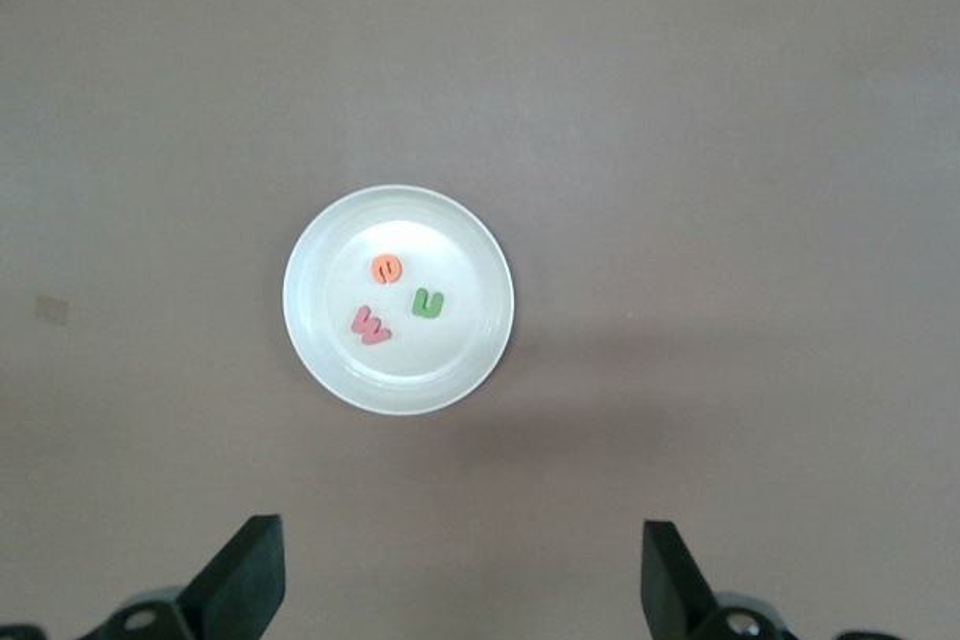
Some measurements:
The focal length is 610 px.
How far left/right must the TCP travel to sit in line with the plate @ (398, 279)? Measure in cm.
left 8.3 centimetres

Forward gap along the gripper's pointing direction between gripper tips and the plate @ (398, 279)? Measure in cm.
roughly 38.3 centimetres

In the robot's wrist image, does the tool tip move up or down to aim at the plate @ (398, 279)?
up

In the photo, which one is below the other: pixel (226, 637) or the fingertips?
pixel (226, 637)

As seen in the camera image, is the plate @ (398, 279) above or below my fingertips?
above

